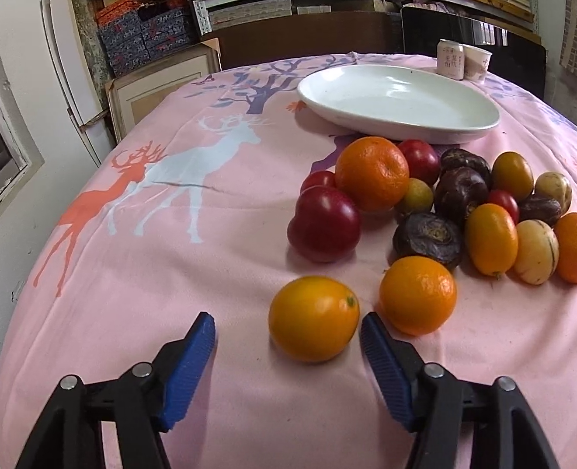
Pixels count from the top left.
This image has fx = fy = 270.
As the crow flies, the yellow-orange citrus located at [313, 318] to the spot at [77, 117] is 149.8 cm.
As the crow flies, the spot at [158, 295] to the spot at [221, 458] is 9.9 cm.
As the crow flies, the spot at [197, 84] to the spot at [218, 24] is 76.8 cm.
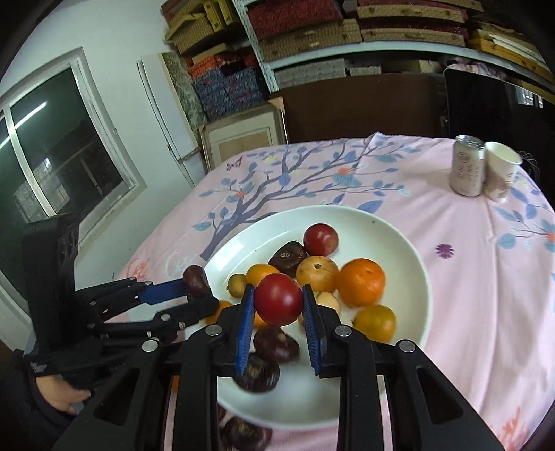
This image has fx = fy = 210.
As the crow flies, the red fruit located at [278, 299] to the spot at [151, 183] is 137.7 cm.
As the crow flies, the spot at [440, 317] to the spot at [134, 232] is 140.2 cm.
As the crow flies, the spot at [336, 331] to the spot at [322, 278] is 12.6 cm.
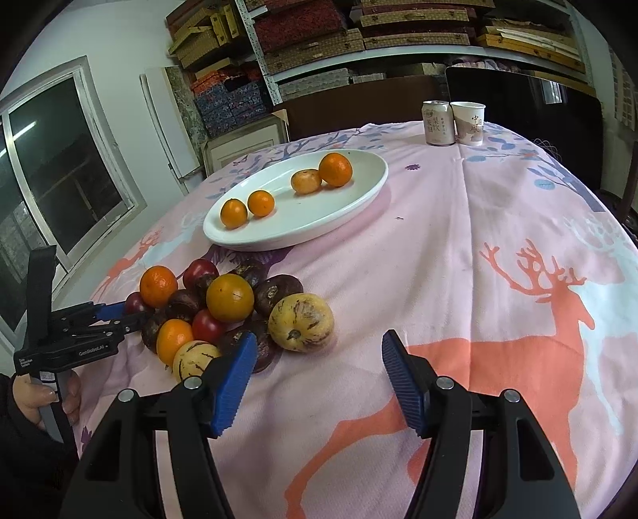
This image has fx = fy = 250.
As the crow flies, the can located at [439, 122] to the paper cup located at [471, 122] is 6.5 cm.
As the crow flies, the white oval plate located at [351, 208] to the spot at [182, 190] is 155.4 cm.
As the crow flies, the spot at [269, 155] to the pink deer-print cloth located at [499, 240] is 61.9 cm.
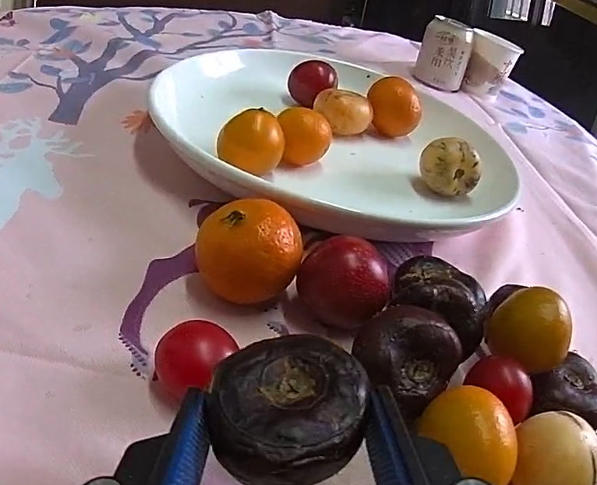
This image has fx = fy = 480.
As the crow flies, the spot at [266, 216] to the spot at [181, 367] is 7.2 cm.
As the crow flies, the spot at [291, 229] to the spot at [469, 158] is 15.4 cm.
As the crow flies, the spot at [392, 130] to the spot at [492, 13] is 117.5 cm.
